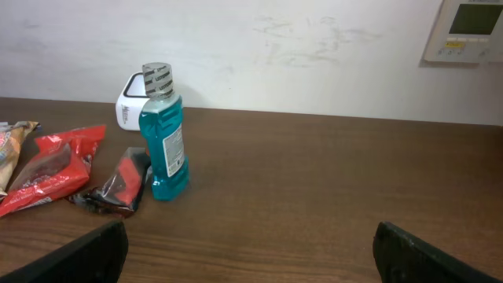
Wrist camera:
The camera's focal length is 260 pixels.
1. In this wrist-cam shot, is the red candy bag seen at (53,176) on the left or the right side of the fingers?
Left
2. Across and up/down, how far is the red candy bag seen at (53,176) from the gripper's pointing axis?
25 cm left, 10 cm down
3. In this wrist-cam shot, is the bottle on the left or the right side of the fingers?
Left
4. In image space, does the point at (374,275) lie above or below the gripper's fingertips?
Below
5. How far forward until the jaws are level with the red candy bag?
Approximately 20 cm
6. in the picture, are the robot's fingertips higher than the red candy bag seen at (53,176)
No
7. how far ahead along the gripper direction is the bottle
Approximately 20 cm
